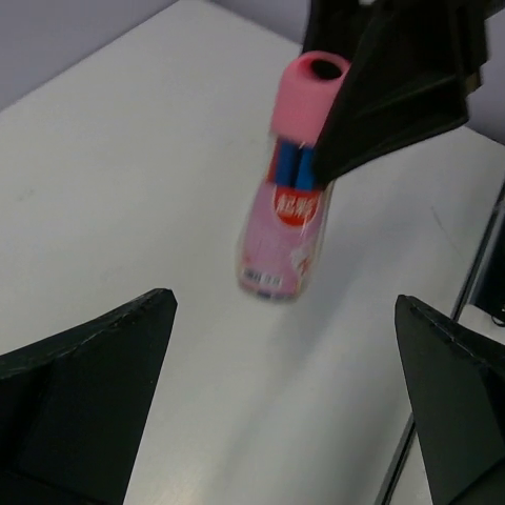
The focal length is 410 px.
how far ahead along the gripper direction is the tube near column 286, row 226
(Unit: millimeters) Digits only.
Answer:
71
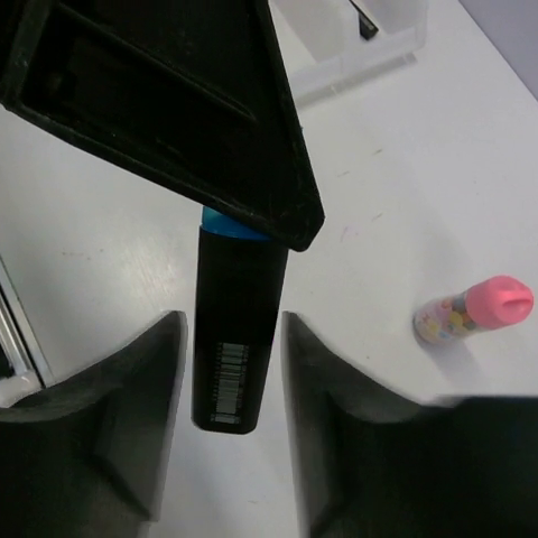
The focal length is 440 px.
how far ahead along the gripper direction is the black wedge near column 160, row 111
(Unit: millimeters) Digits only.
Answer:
22
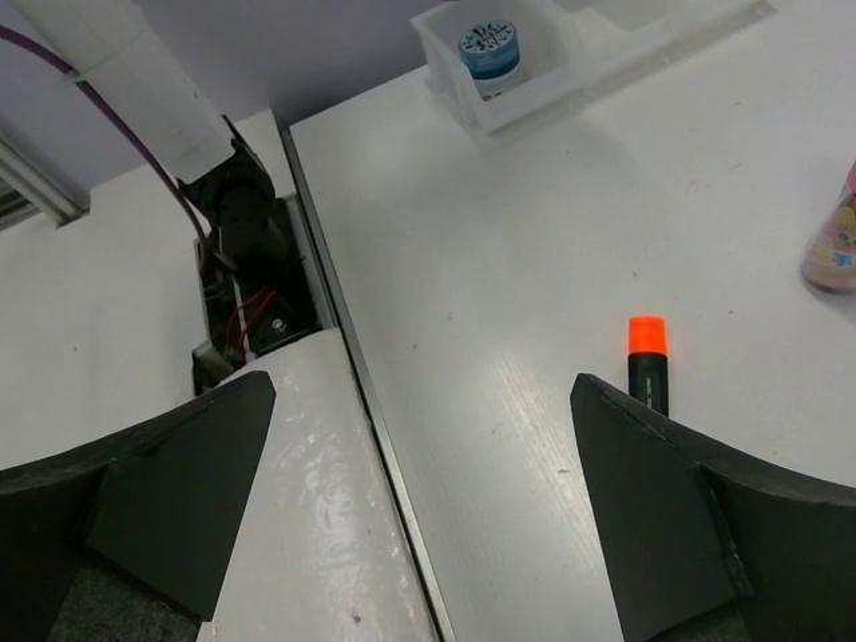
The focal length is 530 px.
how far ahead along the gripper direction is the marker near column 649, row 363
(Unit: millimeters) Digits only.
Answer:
137
